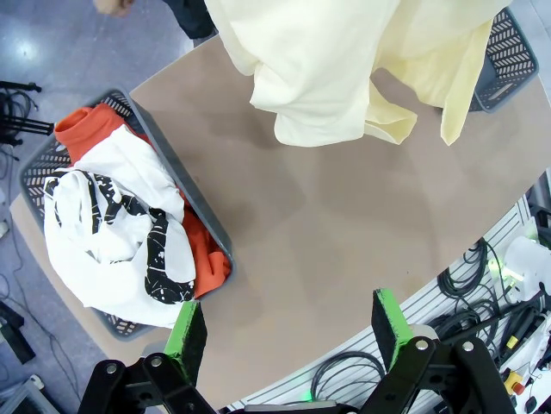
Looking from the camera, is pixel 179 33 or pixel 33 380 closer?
pixel 179 33

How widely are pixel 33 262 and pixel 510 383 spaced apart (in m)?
2.20

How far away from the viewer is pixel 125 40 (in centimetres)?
122.7

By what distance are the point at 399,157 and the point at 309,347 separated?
1.275ft

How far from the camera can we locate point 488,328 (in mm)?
754

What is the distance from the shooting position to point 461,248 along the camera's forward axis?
55.5 cm

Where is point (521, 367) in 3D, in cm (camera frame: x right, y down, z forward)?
(86.9, 56.0, 73.0)

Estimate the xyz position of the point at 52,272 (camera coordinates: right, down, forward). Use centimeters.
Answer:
(-43.3, 12.5, 49.2)

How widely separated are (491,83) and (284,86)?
1.984ft

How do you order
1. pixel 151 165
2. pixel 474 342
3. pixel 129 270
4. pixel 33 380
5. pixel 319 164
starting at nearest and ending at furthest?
pixel 474 342 → pixel 129 270 → pixel 151 165 → pixel 319 164 → pixel 33 380

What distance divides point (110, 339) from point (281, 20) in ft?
2.03

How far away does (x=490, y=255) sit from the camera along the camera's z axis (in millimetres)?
723

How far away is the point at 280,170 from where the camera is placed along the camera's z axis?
504 mm

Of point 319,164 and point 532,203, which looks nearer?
point 319,164

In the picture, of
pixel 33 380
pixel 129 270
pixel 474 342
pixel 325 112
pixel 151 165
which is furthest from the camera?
pixel 33 380

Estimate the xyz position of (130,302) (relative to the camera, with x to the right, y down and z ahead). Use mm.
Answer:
(-164, 108, 320)

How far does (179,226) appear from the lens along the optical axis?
37.3 cm

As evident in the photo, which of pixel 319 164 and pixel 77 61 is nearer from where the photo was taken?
pixel 319 164

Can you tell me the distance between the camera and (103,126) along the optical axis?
0.36 metres

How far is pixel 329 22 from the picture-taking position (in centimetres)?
11.9

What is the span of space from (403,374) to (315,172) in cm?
44.6

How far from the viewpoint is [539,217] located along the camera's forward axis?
57.60 inches

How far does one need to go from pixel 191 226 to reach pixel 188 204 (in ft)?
0.10
